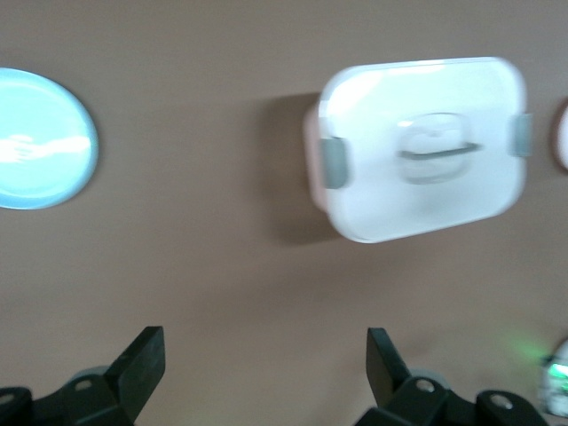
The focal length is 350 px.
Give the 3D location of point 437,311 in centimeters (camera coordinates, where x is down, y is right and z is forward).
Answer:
(20.4, 32.4, 73.3)

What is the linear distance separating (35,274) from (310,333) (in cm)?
46.3

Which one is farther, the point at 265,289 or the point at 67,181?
the point at 265,289

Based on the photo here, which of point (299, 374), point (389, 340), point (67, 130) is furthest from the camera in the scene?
point (299, 374)

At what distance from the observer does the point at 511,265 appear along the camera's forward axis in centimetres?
77.4

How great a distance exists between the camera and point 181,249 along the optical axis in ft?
1.841

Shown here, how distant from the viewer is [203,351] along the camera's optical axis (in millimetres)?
598

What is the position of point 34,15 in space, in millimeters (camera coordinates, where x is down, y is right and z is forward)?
(-270, -339, 460)

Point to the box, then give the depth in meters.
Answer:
[374,203], 0.475 meters

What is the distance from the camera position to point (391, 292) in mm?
691

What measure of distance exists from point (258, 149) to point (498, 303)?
25.52 inches

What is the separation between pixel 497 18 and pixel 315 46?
1.268 ft

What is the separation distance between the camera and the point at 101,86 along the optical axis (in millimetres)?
494

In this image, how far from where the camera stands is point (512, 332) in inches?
31.82

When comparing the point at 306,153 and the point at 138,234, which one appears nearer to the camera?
the point at 138,234

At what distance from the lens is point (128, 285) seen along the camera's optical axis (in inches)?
21.49

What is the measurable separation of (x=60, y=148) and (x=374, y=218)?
45.6 cm

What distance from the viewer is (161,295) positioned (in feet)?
1.846
